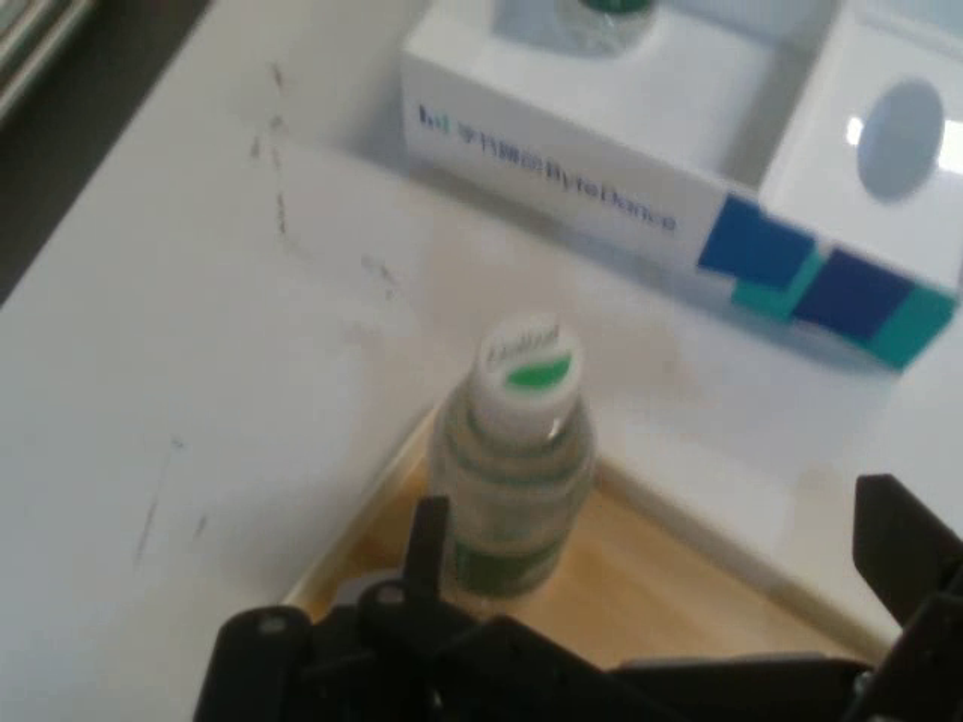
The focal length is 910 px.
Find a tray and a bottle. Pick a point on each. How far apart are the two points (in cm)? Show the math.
Tray: pixel (662, 588), depth ≈ 42.8 cm
Bottle: pixel (516, 468), depth ≈ 28.4 cm
Offset in the image plane ≈ 10.4 cm
Depth offset = 42.8 - 28.4 = 14.4 cm
Distance = sqrt(offset in the image plane^2 + depth offset^2) = sqrt(10.4^2 + 14.4^2) = 17.8 cm
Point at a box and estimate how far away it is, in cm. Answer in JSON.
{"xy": [602, 167], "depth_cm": 47.2}
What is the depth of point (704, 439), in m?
0.467
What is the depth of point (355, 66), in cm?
57.0
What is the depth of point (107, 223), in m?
0.506
